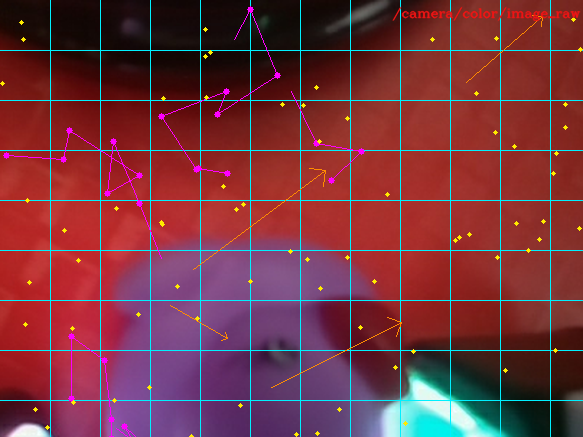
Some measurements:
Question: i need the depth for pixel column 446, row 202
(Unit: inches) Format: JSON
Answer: {"estimate_in": 2.6}

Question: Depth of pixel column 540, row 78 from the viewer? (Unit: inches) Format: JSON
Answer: {"estimate_in": 2.7}

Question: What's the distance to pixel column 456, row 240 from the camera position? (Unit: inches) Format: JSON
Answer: {"estimate_in": 2.6}

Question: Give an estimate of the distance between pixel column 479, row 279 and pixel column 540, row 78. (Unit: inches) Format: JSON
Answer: {"estimate_in": 1.1}

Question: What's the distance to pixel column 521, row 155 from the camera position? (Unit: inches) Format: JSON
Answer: {"estimate_in": 2.7}

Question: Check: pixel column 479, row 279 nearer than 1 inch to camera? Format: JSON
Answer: {"estimate": false}

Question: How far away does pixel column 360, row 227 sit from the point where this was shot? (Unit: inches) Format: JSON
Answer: {"estimate_in": 2.5}

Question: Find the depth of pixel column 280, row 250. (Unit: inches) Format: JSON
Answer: {"estimate_in": 2.4}

